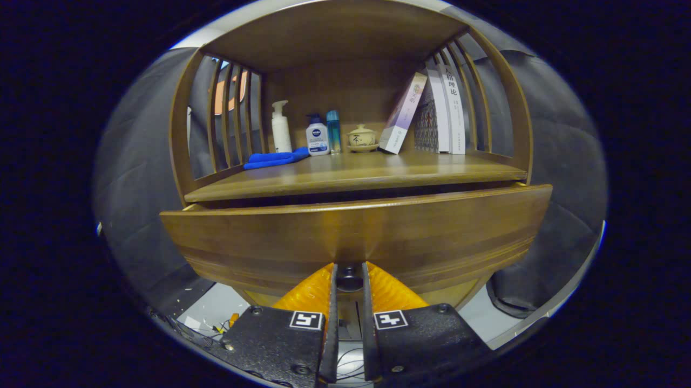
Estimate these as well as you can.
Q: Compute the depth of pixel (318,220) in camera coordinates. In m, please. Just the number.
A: 0.130
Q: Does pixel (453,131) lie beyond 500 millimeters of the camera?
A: no
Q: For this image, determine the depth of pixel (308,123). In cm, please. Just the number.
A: 46.7
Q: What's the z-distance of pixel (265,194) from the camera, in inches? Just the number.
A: 6.9
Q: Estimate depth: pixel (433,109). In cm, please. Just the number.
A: 30.6
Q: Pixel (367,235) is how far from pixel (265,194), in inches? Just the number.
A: 4.7
